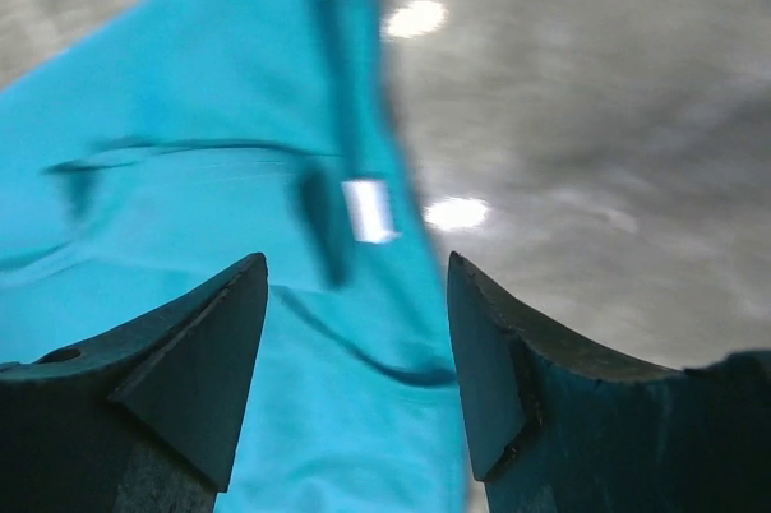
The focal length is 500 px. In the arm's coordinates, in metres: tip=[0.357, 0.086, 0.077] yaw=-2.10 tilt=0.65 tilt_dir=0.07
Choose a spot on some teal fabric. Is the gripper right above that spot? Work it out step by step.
Teal fabric: pixel (193, 139)
Spot straight below the gripper: (423, 200)
Gap right in the picture: about -0.103 m
Gap up in the picture: about 0.018 m
Picture right, in the arm's axes = (cos(yaw), sin(yaw)) = (cos(-2.10), sin(-2.10)) = (-0.505, -0.863)
Picture up, in the arm's axes = (-sin(yaw), cos(yaw)) = (0.863, -0.505)
Move = gap right * picture right + gap up * picture up = -0.103 * (-0.505, -0.863) + 0.018 * (0.863, -0.505) = (0.068, 0.080) m
Goal = tip + move = (0.357, 0.086) + (0.068, 0.080) = (0.425, 0.166) m
Distance to move = sqrt(0.068^2 + 0.080^2) = 0.105 m
Lined up (within 0.02 m)? 0.105 >= 0.02, so no
